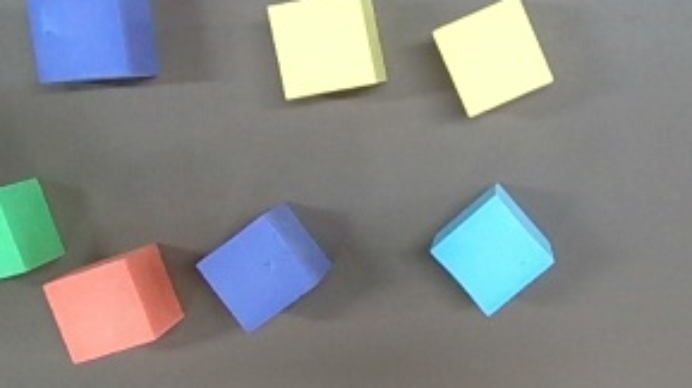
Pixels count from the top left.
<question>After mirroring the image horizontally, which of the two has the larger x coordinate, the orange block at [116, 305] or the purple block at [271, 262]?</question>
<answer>the orange block</answer>
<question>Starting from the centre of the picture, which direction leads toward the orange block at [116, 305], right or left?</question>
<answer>left</answer>
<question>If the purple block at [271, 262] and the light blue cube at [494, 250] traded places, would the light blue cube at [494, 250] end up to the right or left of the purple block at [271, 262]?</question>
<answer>left</answer>
